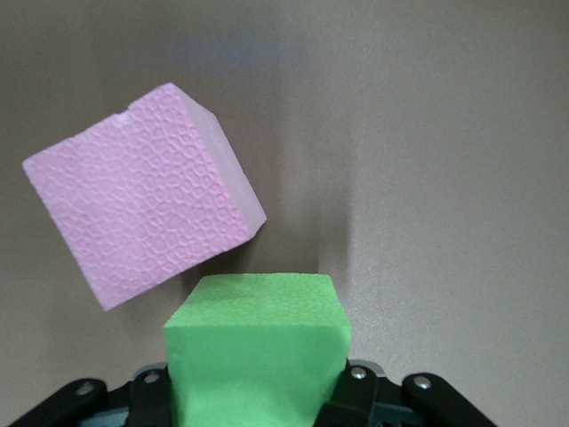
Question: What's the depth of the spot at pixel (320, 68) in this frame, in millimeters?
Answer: 173 mm.

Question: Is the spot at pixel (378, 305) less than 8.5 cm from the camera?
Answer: No.

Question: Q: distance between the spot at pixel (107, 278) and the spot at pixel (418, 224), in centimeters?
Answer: 14.7 cm.

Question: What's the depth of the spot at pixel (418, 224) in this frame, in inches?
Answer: 7.1 in.

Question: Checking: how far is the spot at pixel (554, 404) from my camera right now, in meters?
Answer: 0.190 m.

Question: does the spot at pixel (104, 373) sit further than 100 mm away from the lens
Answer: Yes.

